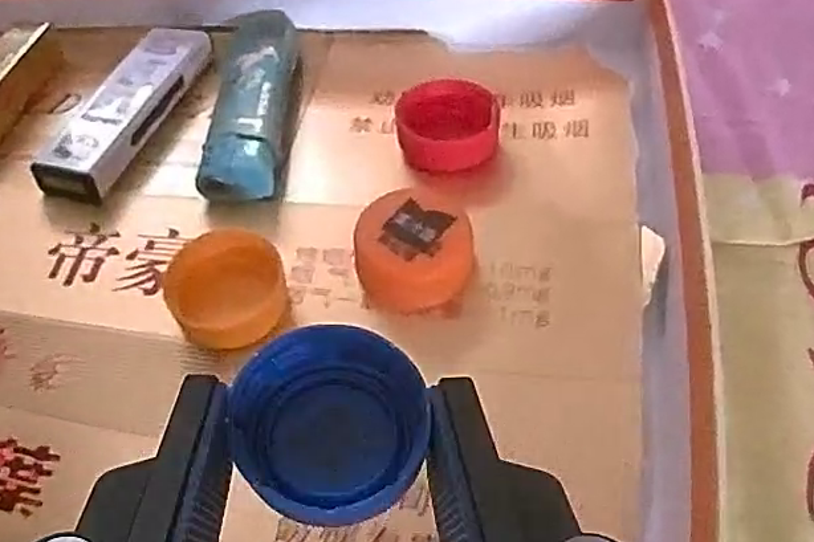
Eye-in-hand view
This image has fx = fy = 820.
In the camera's frame, moving the orange cap seen at x=412, y=240 to where the blue cap seen at x=332, y=407 is takes 2 cm to the left, 2 cm down and 8 cm back.
Pushing the blue cap seen at x=332, y=407 to the red cap seen at x=442, y=121 moves it, in depth from the camera, farther
Along the image's vertical axis, the red cap seen at x=442, y=121 is displaced from the orange cap seen at x=412, y=240 in this direction: up.
